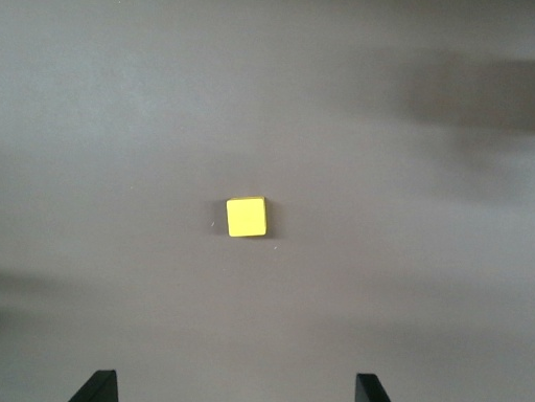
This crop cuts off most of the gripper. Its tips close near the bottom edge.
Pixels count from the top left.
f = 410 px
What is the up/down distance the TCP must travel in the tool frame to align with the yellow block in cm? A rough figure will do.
5 cm up

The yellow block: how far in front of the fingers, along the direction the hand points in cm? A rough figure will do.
~39 cm

